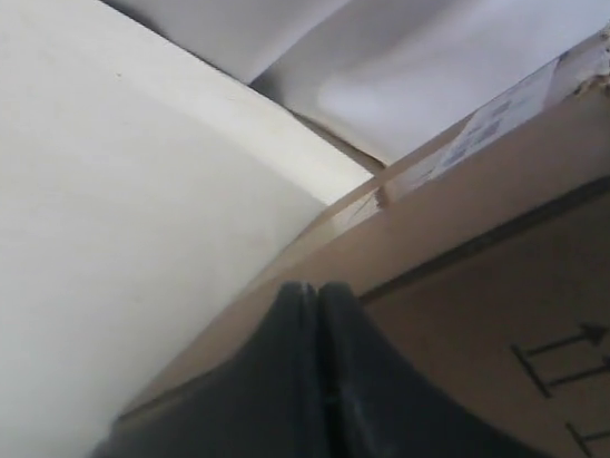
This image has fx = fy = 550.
By my estimate, the spot at pixel x=128, y=42 is 324 millimetres from the camera.
From where the picture was taken, the spot at pixel x=582, y=247 is about 104 millimetres away.
The distance from the camera to the spot at pixel x=45, y=206 comes out to 245 millimetres.
Taking depth into account, the spot at pixel x=379, y=415 and the spot at pixel x=128, y=42 are 309 millimetres apart.
The spot at pixel x=38, y=204 and the spot at pixel x=46, y=12 differ in depth, and the closer of them is the spot at pixel x=38, y=204.
From where the picture was taken, the spot at pixel x=379, y=415 is about 69 millimetres away.
From the lens, the spot at pixel x=508, y=68 is about 374 millimetres away.
